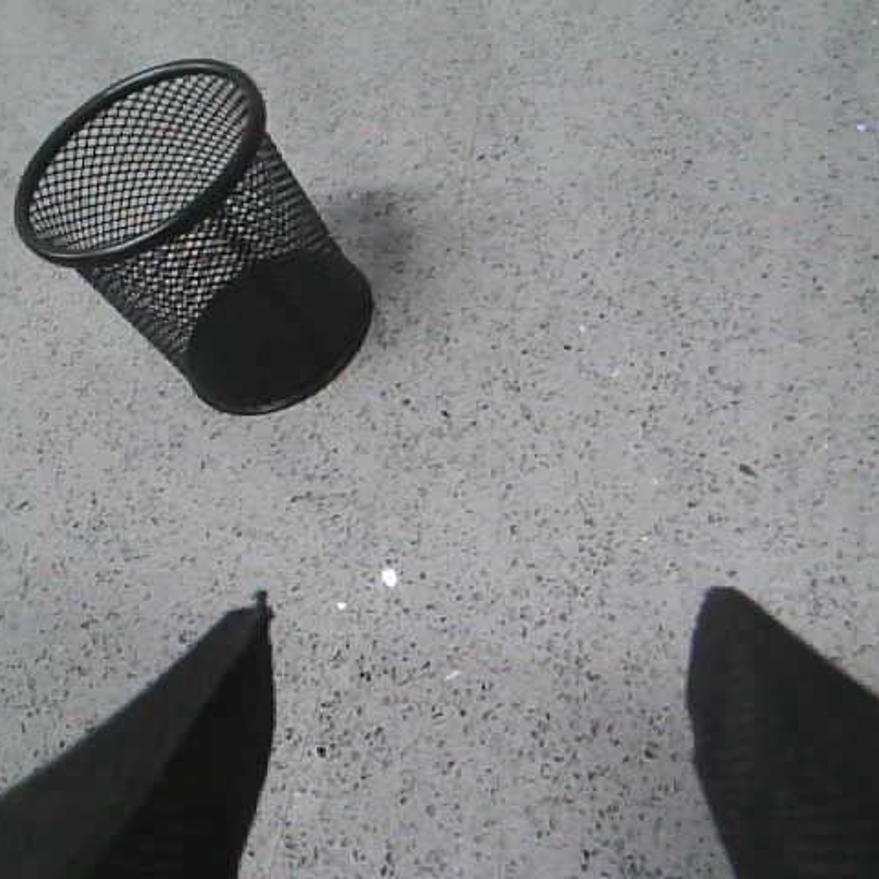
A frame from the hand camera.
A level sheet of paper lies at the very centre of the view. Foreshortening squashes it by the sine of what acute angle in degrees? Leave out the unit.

53

